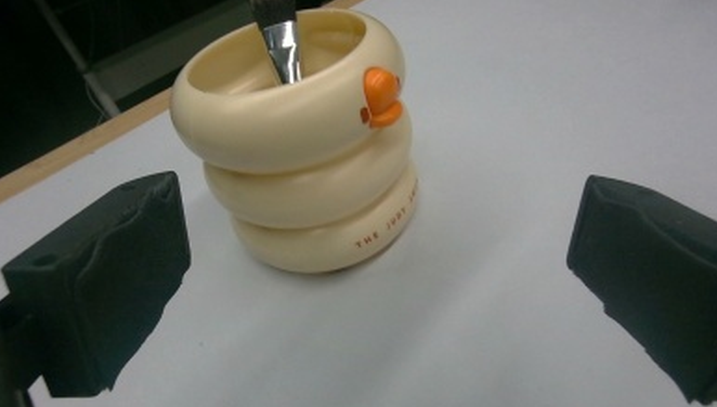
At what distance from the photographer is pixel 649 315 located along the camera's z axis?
7.1 cm

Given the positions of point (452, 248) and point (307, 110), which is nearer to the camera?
point (307, 110)

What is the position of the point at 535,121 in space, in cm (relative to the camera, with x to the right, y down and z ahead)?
(11.4, -5.3, 26.2)

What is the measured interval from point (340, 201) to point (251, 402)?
3.52 inches

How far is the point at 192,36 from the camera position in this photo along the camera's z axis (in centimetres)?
170.3

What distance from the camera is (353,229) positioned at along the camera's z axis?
0.596ft

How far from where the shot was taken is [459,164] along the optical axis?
0.804ft

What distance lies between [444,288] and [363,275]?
40 millimetres

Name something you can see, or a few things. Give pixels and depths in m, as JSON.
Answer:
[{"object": "holder", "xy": [299, 131], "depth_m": 0.143}]

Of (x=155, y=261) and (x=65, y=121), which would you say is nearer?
(x=155, y=261)

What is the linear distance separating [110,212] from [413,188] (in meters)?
0.153

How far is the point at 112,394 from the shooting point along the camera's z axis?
175mm

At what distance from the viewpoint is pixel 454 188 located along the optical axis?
231 millimetres

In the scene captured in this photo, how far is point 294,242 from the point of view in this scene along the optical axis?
183 mm

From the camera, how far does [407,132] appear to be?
18.4cm

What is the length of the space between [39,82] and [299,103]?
171.7 cm

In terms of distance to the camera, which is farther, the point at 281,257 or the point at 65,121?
the point at 65,121

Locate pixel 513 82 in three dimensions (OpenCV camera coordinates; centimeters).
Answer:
(11.5, -9.0, 30.2)
